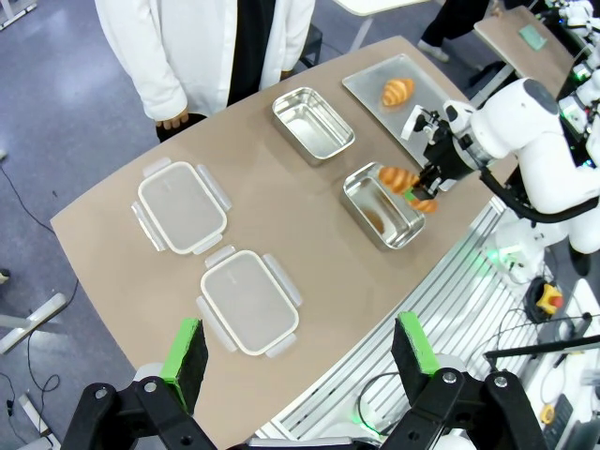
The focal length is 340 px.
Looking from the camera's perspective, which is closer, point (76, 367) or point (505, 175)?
point (505, 175)

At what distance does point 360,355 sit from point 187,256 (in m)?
0.471

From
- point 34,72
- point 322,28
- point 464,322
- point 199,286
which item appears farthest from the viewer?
point 322,28

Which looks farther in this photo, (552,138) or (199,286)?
(199,286)

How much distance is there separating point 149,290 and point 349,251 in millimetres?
415

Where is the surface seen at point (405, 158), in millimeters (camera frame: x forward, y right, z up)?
(838, 273, 184)

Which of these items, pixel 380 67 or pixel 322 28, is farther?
pixel 322 28

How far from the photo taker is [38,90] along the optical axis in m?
1.582

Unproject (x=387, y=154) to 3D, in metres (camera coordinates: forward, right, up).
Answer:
(0.829, 0.223, 0.192)

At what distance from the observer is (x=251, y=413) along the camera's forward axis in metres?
0.567

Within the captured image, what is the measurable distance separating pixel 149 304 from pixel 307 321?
30.9 cm

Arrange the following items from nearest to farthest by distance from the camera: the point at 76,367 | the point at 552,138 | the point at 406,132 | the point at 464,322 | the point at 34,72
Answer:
the point at 552,138 < the point at 406,132 < the point at 464,322 < the point at 76,367 < the point at 34,72

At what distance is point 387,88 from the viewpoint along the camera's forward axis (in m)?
0.871

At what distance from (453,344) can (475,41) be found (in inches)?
121.57

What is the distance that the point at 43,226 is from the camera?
138.5 cm

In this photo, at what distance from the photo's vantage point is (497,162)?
3.034ft

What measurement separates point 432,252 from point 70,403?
1.651 meters

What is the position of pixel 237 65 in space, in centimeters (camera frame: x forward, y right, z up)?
(74.0, -14.9, 39.4)

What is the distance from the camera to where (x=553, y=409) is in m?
0.782

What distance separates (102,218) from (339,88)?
2.221 feet

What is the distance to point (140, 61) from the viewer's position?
57.7cm

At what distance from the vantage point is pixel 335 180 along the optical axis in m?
0.767

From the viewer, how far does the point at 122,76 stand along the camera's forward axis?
1.740m
